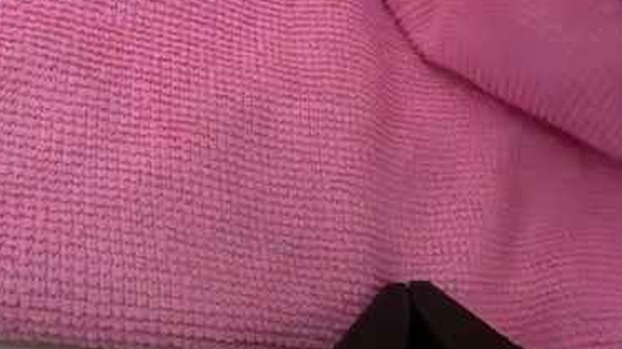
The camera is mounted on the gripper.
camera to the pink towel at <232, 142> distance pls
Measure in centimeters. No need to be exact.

About 10 cm.

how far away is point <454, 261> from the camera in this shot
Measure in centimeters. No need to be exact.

About 11 cm.

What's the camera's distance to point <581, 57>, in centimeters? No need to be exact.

About 11 cm.

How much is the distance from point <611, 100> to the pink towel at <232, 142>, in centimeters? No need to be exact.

About 8 cm.

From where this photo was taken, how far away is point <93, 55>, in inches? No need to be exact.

About 4 in.

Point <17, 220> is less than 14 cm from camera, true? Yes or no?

Yes.

